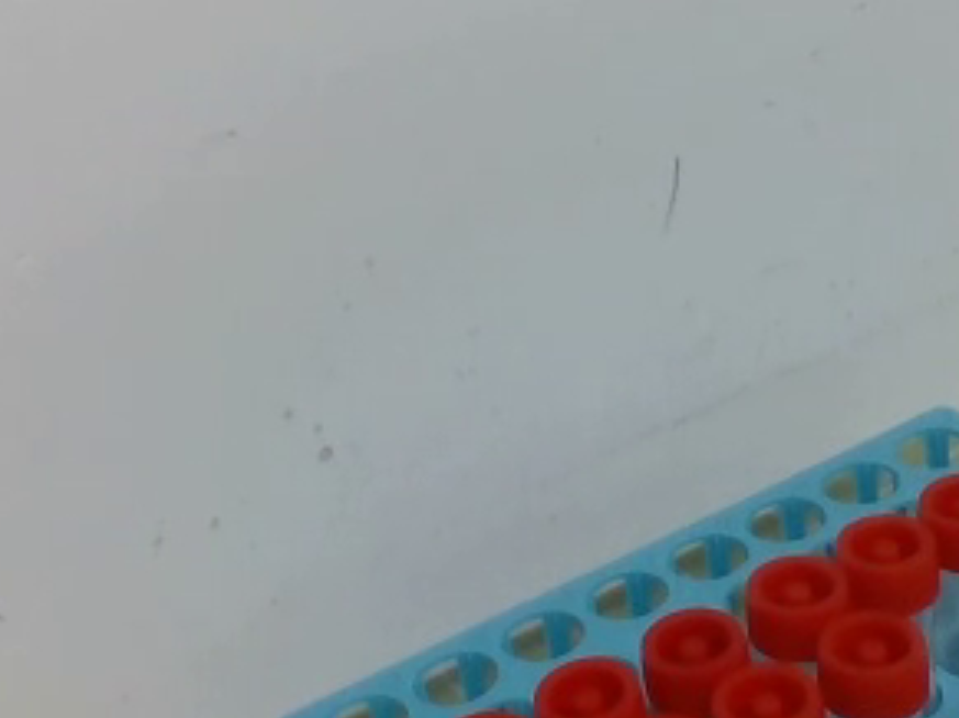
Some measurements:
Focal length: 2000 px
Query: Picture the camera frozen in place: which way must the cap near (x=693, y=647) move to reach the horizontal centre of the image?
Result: Left.
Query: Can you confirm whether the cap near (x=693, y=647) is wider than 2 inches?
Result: No.
